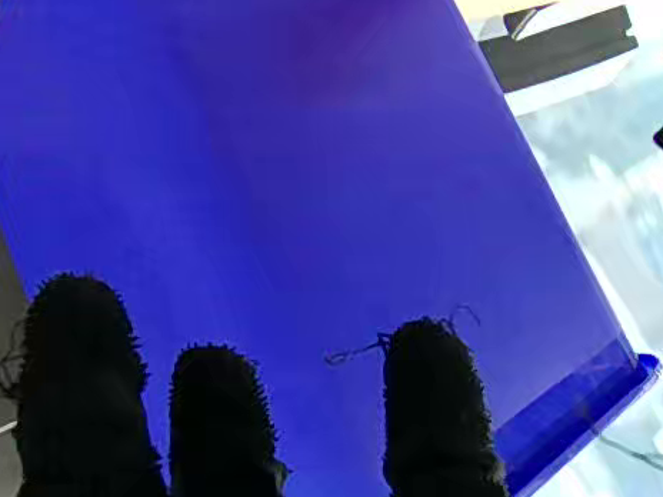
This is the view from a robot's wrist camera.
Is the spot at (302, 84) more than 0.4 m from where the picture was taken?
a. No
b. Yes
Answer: a. No
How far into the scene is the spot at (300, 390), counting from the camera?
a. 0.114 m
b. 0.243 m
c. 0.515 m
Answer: b. 0.243 m
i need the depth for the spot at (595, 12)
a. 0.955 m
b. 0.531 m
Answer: a. 0.955 m
